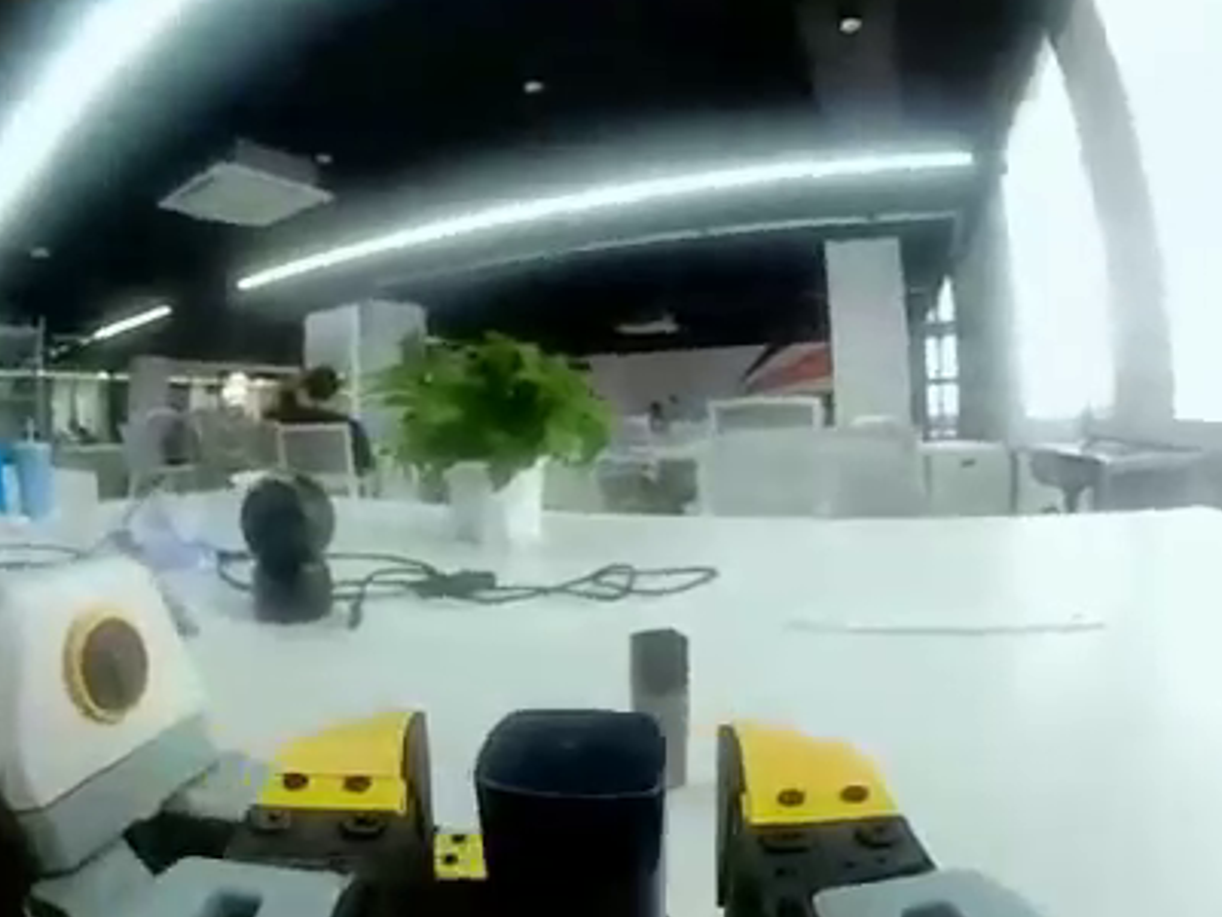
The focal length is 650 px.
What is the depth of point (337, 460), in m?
3.163
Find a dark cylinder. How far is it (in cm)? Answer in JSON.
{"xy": [563, 777], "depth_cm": 8.4}
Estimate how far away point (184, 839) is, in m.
0.109
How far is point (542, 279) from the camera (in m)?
5.083
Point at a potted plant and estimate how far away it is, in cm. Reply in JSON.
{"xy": [496, 408], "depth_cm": 88.6}
